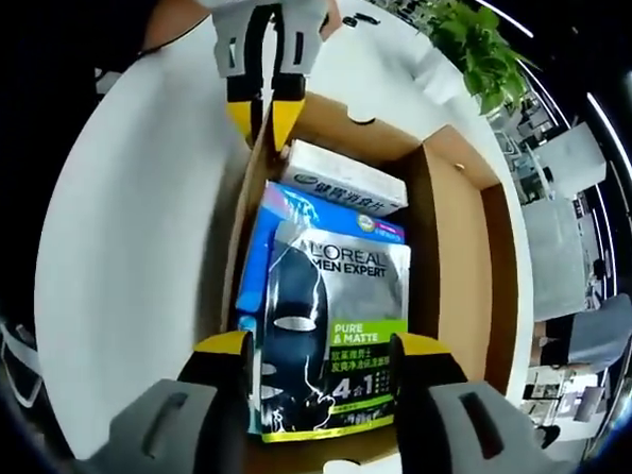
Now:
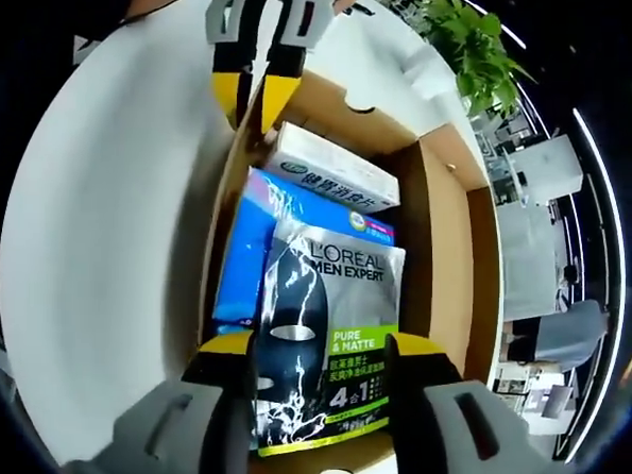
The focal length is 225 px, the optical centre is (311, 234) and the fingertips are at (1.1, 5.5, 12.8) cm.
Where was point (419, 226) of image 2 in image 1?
[427, 225]
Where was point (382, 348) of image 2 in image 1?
[387, 343]
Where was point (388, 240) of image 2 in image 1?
[398, 240]
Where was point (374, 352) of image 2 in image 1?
[378, 346]
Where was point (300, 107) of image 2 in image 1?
[309, 125]
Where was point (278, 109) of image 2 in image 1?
[288, 129]
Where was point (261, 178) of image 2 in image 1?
[277, 189]
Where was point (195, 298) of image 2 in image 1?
[222, 296]
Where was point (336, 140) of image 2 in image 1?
[344, 152]
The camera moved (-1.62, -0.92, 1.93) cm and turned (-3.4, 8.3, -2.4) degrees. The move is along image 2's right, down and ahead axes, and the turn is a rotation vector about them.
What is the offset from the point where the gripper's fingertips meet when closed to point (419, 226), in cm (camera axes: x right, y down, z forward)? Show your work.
Same point in image 1: (427, 225)
Lens distortion: too large to triangulate
Depth ≈ 18.1 cm
Right of the camera ≈ 9.4 cm
Down from the camera ≈ -0.7 cm
From the fingertips = (right, down, depth) - fingertips = (9.4, -0.7, 18.1) - (1.1, 5.5, 12.8) = (8.3, -6.2, 5.3) cm
Is that point where the fingertips would close? no
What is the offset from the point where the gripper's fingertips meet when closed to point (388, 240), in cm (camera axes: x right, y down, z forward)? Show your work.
Same point in image 1: (398, 240)
Lens distortion: small
Without the rotation = (398, 240) rotated by (3.4, -8.3, 2.4) degrees = (362, 229)
Shift in x = 362 - 388 = -26 px
Pixels from centre = 362 - 311 = 51 px
Depth = (focal length × move right - pixels from centre × move ahead) / shift = (225 × (-1.62) - 51 × 1.93) / (-26) = (-364.5 - 98.43) / (-26) = -462.93 / (-26) = 17.8 cm
Right of the camera ≈ 6.3 cm
Down from the camera ≈ 0.5 cm
From the fingertips = (right, down, depth) - fingertips = (6.3, 0.5, 17.8) - (1.1, 5.5, 12.8) = (5.2, -5.0, 5.0) cm
Is that point where the fingertips would close? no
